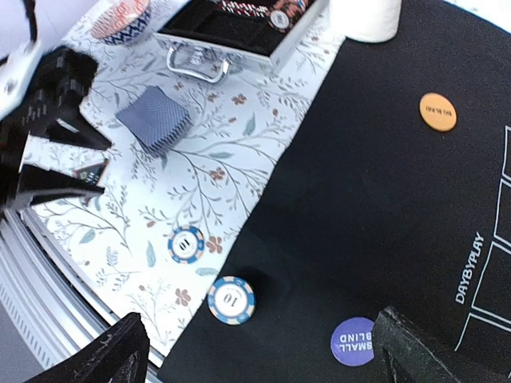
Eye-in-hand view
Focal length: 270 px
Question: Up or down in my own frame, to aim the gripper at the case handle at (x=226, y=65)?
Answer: up

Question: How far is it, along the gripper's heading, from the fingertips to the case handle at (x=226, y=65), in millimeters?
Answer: 278 mm

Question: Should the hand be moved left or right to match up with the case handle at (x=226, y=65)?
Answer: left

